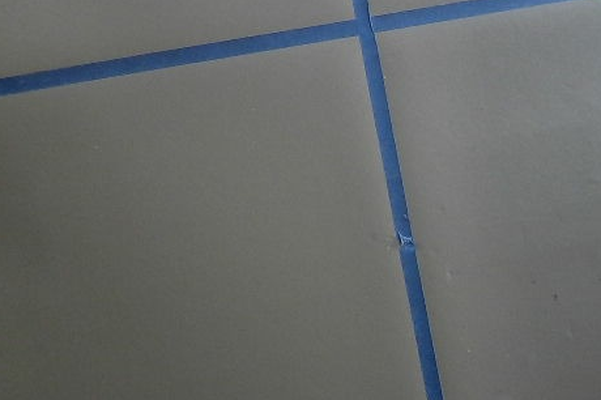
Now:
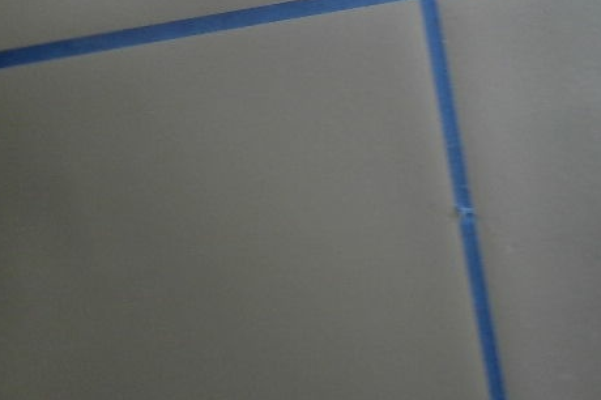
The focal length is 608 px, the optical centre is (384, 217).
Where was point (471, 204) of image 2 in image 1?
[411, 233]
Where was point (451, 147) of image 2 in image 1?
[391, 178]
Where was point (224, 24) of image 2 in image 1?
[168, 60]
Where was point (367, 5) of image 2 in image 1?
[308, 43]
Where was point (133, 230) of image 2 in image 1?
[78, 263]
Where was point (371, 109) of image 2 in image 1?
[313, 142]
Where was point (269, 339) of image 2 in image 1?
[215, 368]
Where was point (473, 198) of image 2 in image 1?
[413, 227]
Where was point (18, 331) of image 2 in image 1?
out of view
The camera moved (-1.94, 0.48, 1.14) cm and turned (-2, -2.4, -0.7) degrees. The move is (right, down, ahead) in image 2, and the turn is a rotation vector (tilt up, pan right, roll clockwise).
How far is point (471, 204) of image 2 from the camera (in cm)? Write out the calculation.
Same point in image 1: (411, 233)
Lens distortion: small
Corrected for the turn = (411, 233) rotated by (2, 2.4, 0.7) degrees = (437, 212)
Parallax in x = 437 - 471 = -34 px
Pixels from centre = 437 - 384 = 53 px
Depth = (focal length * move right - pixels from centre * move ahead) / parallax = (608 * (-1.94) - 53 * 1.14) / (-34) = (-1179.52 - 60.42) / (-34) = -1239.94 / (-34) = 36.5 cm
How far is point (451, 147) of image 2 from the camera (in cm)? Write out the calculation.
Same point in image 1: (391, 178)
Lens distortion: small
Corrected for the turn = (391, 178) rotated by (2, 2.4, 0.7) degrees = (417, 157)
Parallax in x = 417 - 451 = -34 px
Pixels from centre = 417 - 384 = 33 px
Depth = (focal length * move right - pixels from centre * move ahead) / parallax = (608 * (-1.94) - 33 * 1.14) / (-34) = (-1179.52 - 37.62) / (-34) = -1217.14 / (-34) = 35.8 cm
